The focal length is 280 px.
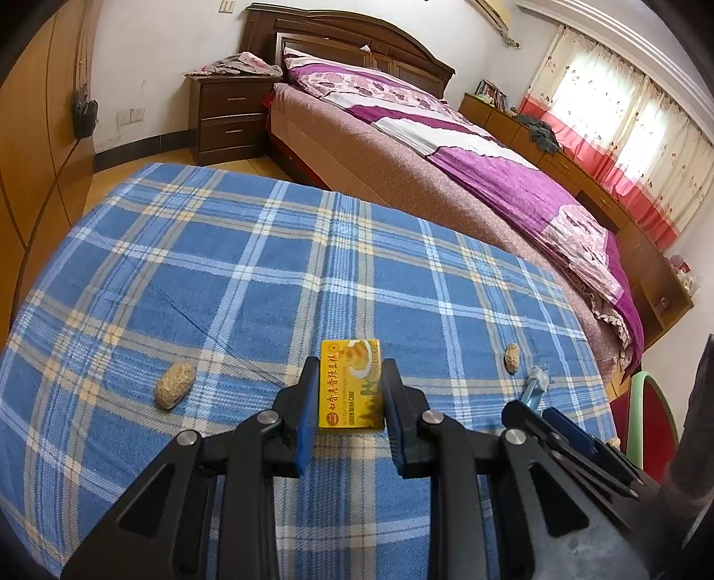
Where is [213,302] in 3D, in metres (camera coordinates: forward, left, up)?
(0.149, 0.085, -0.004)

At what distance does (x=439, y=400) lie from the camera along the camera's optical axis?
6.03 inches

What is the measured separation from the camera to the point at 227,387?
0.122 m

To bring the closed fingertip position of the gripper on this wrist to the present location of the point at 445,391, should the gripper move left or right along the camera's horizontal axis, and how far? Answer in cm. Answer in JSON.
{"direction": "right", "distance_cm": 5.8}

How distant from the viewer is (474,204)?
677mm

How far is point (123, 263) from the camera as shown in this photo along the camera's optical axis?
14.0 cm

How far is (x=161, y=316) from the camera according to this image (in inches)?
5.16

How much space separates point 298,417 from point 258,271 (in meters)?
0.120

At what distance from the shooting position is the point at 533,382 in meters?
0.171

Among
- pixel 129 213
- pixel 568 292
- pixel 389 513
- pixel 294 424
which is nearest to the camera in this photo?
pixel 294 424

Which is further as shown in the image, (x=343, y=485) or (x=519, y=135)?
(x=519, y=135)

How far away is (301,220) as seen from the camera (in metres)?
0.222

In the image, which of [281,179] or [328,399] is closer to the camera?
[328,399]

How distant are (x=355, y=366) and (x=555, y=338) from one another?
25.0cm

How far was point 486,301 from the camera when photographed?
231mm

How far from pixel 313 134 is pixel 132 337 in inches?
45.24

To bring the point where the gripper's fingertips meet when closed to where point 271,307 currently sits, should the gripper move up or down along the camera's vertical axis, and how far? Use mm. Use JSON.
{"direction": "up", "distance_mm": 27}

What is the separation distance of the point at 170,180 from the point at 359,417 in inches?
10.53

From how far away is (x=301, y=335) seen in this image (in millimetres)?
155

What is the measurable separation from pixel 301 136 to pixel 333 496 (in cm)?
128.6

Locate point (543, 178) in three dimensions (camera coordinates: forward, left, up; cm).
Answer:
(132.9, -121.2, 74.5)

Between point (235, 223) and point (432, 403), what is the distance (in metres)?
0.191

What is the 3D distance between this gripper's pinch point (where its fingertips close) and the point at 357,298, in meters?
0.064

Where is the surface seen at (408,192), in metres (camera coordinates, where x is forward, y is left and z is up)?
(0.778, -0.165, 0.310)

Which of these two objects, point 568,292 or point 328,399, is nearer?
point 328,399

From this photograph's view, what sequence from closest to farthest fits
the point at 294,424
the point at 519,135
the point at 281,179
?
the point at 294,424, the point at 281,179, the point at 519,135

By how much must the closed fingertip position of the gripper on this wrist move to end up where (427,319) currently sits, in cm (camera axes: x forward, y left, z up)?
(6.3, -5.4, 1.7)
